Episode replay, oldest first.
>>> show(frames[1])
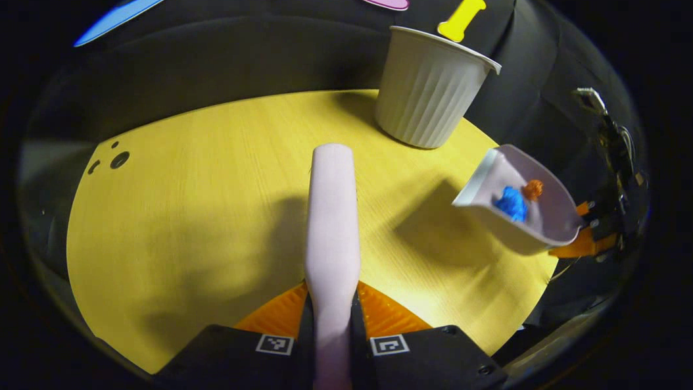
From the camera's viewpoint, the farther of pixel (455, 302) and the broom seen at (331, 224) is pixel (455, 302).
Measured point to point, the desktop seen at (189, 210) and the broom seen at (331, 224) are 20.0 centimeters apart.
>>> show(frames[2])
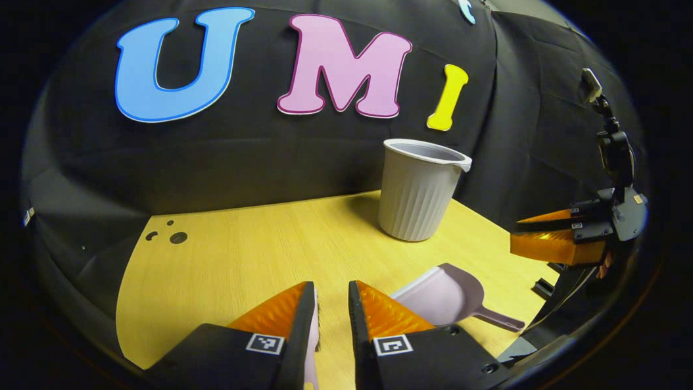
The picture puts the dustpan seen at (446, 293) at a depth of 36.0 centimeters.
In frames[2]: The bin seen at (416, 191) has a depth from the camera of 46.8 centimeters.
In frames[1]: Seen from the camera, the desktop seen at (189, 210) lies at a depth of 20.7 centimeters.
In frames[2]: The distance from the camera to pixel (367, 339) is 7.4 centimeters.
